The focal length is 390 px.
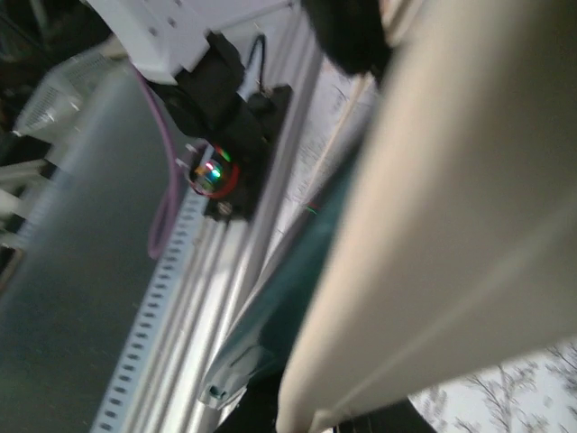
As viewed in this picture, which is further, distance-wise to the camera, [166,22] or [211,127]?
[211,127]

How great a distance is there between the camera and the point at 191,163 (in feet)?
1.612

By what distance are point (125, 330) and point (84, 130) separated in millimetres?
513

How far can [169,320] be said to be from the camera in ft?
1.350

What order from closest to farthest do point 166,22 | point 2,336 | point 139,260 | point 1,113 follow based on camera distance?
1. point 166,22
2. point 139,260
3. point 2,336
4. point 1,113

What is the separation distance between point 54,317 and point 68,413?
0.146 metres

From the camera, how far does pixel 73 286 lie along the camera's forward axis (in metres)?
0.531

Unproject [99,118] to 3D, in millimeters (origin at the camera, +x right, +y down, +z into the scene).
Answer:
(-368, -191, 783)

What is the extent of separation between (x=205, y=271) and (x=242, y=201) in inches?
3.35

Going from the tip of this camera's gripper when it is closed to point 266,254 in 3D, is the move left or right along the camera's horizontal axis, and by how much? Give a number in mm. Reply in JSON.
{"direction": "left", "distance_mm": 30}

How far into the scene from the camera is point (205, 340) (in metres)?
0.376

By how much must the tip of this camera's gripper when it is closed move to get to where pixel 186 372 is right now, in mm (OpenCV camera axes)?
(-104, 111, 274)

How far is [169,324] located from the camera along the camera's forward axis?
1.343 feet

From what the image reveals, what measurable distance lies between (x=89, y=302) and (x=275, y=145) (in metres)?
0.301

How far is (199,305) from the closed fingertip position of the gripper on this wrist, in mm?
328

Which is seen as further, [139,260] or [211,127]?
[139,260]

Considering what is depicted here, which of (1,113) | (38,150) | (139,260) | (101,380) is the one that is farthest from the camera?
(1,113)

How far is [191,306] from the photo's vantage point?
0.407 m

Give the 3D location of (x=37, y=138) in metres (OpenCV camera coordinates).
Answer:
(-0.558, -0.174, 0.898)

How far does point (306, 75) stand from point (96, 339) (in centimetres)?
41.1

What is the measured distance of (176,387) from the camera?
36.6 centimetres

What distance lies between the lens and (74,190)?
67.6cm

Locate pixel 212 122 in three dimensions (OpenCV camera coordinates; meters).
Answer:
(-0.076, -0.095, 0.398)

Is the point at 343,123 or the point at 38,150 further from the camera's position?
the point at 38,150

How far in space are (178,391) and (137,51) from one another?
0.304 metres

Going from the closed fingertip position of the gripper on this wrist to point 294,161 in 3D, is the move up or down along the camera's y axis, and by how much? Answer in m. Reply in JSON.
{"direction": "up", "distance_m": 0.097}

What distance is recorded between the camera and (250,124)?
44.3cm
